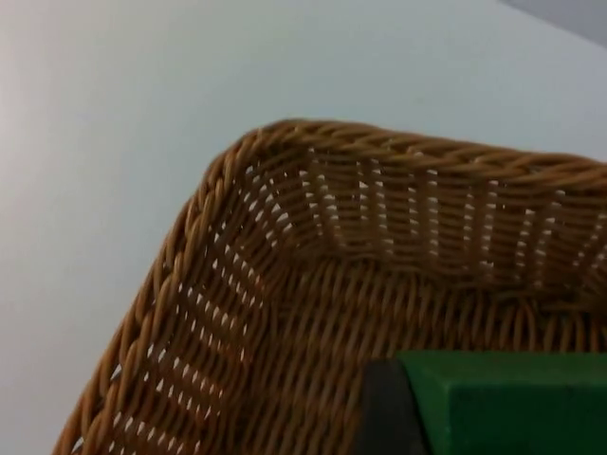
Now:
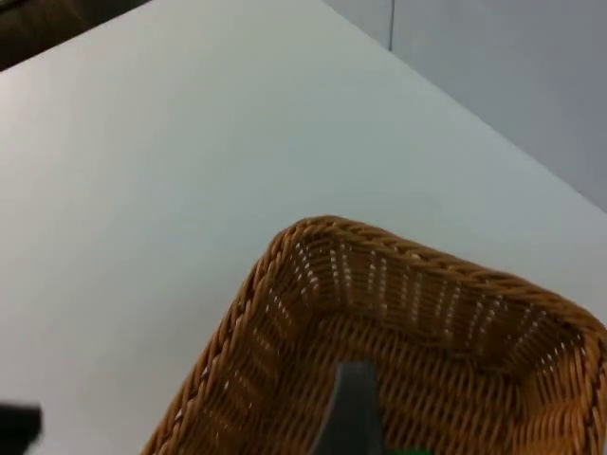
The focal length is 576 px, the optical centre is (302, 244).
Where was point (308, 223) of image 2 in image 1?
[260, 132]
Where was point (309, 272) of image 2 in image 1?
[275, 207]
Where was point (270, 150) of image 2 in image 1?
[220, 69]
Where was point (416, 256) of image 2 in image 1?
[422, 154]
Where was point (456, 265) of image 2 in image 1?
[485, 156]
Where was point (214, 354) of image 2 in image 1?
[129, 342]
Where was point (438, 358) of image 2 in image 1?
[478, 304]
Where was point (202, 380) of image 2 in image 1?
[111, 384]
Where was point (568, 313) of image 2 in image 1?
out of view
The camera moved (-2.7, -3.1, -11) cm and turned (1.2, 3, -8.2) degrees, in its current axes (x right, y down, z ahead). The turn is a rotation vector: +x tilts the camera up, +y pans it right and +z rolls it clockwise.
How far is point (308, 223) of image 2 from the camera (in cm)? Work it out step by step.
Match in image 1: (260, 132)
Lens distortion: small
Corrected for the turn = (260, 132) rotated by (-1.2, -3, 8.2) degrees = (245, 137)
Shift in y = 137 - 223 = -86 px
Pixels from centre = 137 - 244 = -107 px
Depth = (focal length × move down - pixels from centre × move ahead) / shift = (576 × (-3.1) - (-107) × (-11)) / (-86) = (-1785.6 - 1177) / (-86) = -2962.6 / (-86) = 34.4 cm
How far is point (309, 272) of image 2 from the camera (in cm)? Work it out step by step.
Match in image 1: (275, 207)
Lens distortion: small
Corrected for the turn = (275, 207) rotated by (-1.2, -3, 8.2) degrees = (250, 213)
Shift in x = 250 - 309 = -59 px
Pixels from centre = 250 - 302 = -52 px
Depth = (focal length × move right - pixels from centre × move ahead) / shift = (576 × (-2.7) - (-52) × (-11)) / (-59) = (-1555.2 - 572) / (-59) = -2127.2 / (-59) = 36.1 cm
